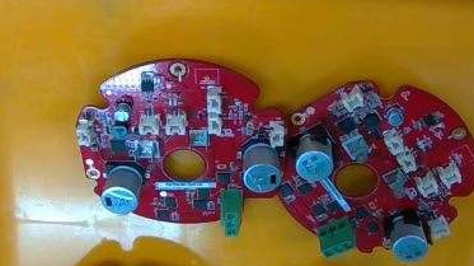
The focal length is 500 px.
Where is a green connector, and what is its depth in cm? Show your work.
Pixel: (337, 237)
Opposite edges: (321, 242), (353, 232)
Size in the image = sqrt((353 - 321)^2 + (242 - 232)^2) = 34 px
Physical size: about 1.6 cm
Distance = focal length * physical size / size in the image = 500 * 1.6 / 34 = 23.5 cm
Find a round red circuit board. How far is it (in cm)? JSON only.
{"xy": [413, 149], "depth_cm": 22.2}
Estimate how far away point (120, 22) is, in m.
0.207
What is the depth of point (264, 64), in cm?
21.5
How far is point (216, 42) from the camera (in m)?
0.211
